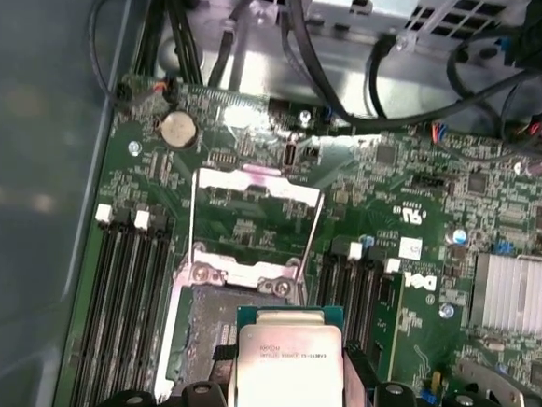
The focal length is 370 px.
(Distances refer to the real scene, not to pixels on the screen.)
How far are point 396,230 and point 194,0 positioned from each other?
193mm

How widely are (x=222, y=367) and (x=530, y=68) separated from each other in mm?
199

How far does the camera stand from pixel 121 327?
0.202 meters

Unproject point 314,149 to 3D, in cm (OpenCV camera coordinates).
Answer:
(2.5, -3.1, 21.3)

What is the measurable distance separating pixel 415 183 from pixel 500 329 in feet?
0.323

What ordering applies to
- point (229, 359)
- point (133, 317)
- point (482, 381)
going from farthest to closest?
point (133, 317), point (482, 381), point (229, 359)

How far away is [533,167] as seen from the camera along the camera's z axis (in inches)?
8.89

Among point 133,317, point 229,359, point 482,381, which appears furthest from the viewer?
point 133,317

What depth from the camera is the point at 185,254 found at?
0.685 feet

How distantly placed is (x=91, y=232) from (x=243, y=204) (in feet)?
0.286

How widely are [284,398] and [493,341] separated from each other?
0.143 metres

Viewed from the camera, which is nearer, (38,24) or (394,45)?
(38,24)

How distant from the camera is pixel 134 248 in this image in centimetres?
20.7

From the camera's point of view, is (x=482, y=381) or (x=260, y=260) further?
(x=260, y=260)

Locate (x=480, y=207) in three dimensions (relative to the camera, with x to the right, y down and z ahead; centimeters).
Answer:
(12.7, 0.3, 22.3)

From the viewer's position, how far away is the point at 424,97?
241 mm

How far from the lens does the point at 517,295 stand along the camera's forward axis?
0.685 feet

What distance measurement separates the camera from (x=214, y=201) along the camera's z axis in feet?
0.702

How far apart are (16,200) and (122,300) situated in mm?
82

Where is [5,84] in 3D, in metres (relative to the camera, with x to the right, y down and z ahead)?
(-0.094, -0.042, 0.129)

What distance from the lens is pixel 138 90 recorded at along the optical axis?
217 mm

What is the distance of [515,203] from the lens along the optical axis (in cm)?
22.4
